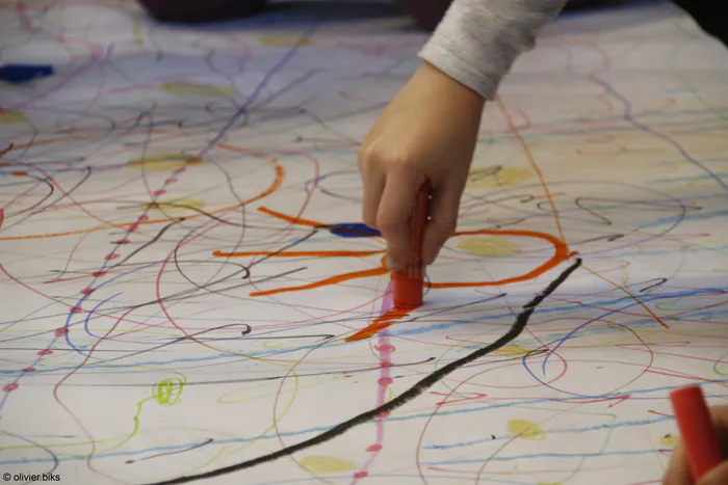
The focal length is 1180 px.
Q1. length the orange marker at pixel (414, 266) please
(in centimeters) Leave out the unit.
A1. 8.5

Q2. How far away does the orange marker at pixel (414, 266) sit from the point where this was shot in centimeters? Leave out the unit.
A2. 76.7

